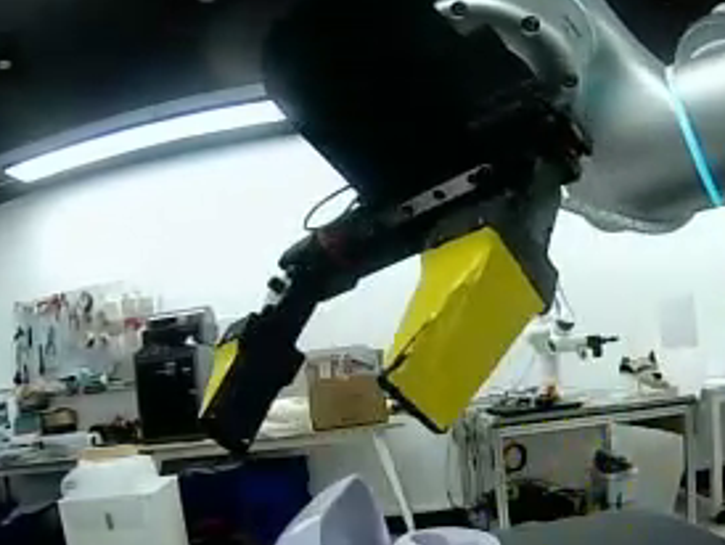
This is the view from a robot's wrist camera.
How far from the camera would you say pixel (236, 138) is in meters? 3.47 meters
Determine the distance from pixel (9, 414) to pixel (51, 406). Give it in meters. 0.32 meters
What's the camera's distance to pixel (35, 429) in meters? 3.03 meters
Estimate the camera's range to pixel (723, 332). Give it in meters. 2.96 meters
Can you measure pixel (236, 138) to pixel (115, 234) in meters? 0.97 meters
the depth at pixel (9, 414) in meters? 3.02 meters
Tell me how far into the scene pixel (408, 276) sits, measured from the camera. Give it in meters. 3.15 meters
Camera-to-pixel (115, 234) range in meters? 3.38 meters
